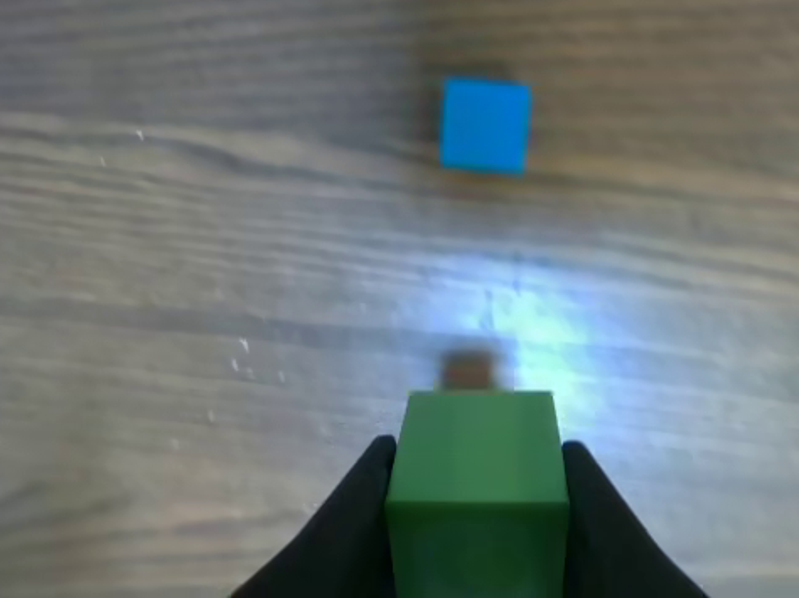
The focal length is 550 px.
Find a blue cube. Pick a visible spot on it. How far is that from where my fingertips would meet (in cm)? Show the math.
Where the fingertips would meet: pixel (486, 470), depth ≈ 9.9 cm
Blue cube: pixel (484, 123), depth ≈ 17.2 cm
Ahead = object depth - fingertip depth = 17.2 - 9.9 = 7.3 cm
Right of the fingertips ≈ 0.0 cm
Down from the fingertips ≈ -8.6 cm
Distance = √(ahead² + right² + down²) = √(7.3² + 0.0² + (-8.6)²) = 11.3 cm
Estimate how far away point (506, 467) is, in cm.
8.3
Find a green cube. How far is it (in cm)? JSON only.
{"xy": [474, 450], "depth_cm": 8.6}
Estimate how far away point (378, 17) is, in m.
0.19
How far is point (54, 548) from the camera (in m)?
0.27
